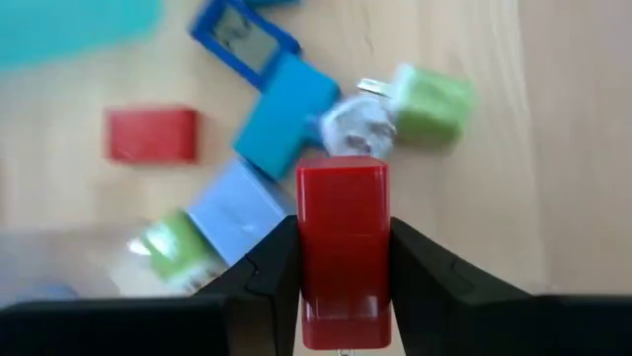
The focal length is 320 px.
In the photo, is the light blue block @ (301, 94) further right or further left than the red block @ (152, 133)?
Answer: right
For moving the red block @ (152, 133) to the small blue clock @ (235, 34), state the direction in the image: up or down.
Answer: up
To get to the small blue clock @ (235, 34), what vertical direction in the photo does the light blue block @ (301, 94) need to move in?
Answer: up
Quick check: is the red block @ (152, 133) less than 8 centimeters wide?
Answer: yes
